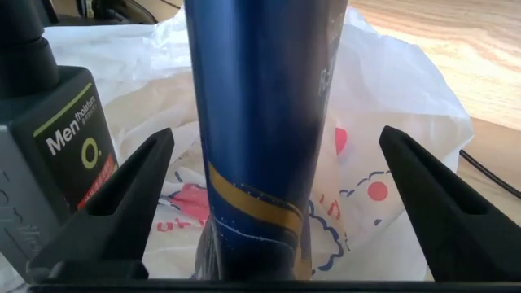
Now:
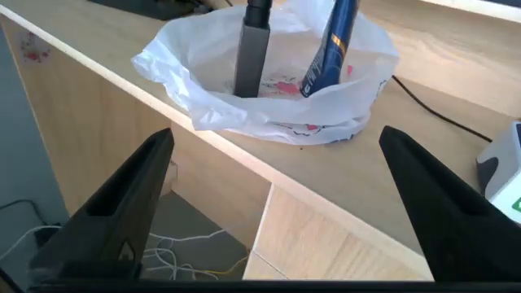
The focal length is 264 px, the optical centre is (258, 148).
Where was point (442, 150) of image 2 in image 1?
out of view
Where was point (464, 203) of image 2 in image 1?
on the gripper
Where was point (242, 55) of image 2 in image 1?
out of view
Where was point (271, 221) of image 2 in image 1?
out of view
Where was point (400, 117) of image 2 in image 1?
hidden
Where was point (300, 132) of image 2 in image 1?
out of view
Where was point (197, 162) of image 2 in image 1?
hidden
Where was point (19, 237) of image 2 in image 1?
out of view
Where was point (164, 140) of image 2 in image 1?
on the gripper
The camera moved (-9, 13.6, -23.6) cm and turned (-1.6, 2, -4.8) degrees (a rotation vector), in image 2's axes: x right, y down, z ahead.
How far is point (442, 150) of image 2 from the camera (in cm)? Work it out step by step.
Match in image 1: out of view, so can't triangulate
Depth ≈ 36.5 cm
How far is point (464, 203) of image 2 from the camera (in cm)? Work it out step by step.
Match in image 1: it moves with the camera, so can't triangulate
Depth ≈ 7.9 cm
